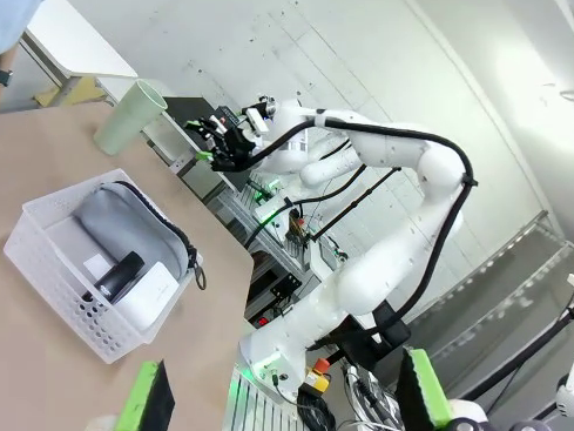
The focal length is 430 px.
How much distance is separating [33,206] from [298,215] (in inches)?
78.76

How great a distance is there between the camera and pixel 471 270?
11.588 ft

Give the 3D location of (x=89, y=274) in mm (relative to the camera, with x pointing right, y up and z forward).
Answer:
(-274, -81, 546)

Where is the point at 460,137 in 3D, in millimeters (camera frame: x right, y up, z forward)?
(1399, 627, 3198)

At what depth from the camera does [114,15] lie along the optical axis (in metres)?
2.721

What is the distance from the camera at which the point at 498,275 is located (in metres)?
3.322

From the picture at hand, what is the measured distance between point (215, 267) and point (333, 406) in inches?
23.83

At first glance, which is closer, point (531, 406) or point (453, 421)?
point (453, 421)

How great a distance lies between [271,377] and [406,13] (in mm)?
2898

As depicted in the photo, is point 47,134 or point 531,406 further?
point 531,406

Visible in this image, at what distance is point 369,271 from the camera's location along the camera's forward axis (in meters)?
0.937

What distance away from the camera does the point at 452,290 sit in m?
3.543

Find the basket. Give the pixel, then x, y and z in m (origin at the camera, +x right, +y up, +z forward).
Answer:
(101, 323), at (-0.212, -0.123, 0.445)

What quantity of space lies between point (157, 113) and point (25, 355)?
0.598 m

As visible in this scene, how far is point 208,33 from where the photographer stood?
2961 millimetres

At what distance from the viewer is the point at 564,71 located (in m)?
2.051

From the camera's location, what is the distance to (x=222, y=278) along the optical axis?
35.91 inches

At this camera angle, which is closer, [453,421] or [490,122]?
[453,421]
